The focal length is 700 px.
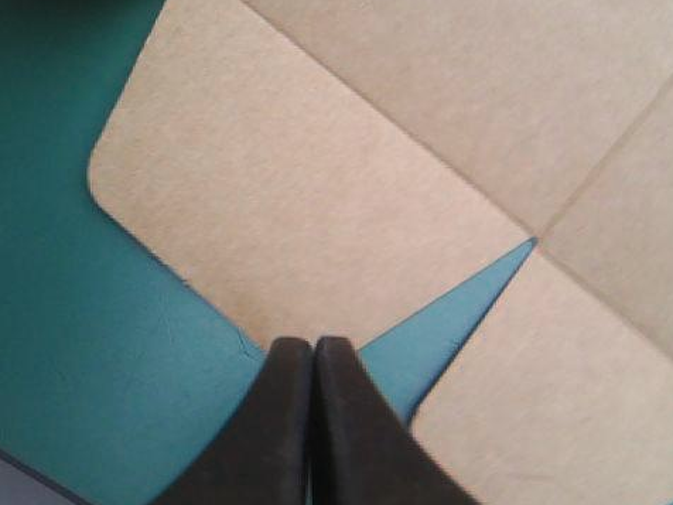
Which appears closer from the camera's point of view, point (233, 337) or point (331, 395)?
point (331, 395)

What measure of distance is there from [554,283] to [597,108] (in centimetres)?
6.8

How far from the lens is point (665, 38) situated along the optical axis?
0.269m

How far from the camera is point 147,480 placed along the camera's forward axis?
25.4cm

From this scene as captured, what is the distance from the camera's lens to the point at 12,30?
0.276m

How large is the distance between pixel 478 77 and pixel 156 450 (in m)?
0.183

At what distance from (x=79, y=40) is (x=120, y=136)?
0.046 meters

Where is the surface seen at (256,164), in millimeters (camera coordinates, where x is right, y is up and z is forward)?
(-31, 34, 269)

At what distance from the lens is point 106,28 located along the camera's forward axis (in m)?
0.278

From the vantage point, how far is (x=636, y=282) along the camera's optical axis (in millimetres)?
268

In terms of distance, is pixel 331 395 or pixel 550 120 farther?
pixel 550 120

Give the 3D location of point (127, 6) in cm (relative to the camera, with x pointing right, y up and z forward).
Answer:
(-8.5, 10.1, 27.8)

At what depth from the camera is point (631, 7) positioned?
268 mm

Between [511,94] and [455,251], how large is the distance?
0.209 ft

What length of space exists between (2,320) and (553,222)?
21.0cm

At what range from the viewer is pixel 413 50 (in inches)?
10.49

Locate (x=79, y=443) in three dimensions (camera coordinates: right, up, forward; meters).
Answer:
(-0.092, -0.068, 0.254)

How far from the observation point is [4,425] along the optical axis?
254 mm

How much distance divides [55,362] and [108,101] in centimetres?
10.3

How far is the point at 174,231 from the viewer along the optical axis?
0.869 feet
